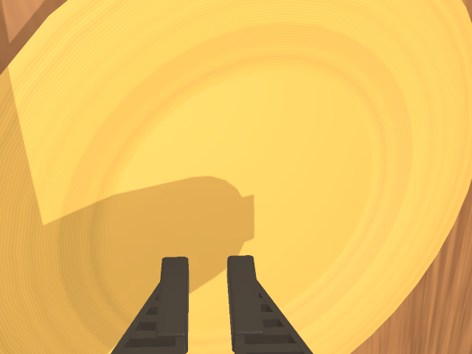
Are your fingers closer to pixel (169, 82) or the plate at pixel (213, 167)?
The plate at pixel (213, 167).
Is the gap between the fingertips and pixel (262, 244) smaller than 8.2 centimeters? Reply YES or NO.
YES.
